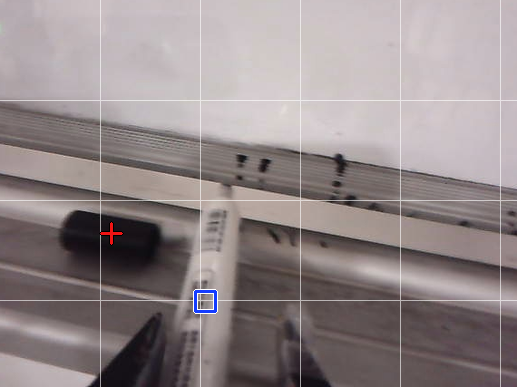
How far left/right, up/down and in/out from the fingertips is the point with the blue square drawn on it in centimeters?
0.4 cm left, 0.3 cm up, 0.5 cm forward
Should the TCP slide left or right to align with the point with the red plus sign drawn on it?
left
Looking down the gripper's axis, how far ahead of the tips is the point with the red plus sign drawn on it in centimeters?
~5.2 cm
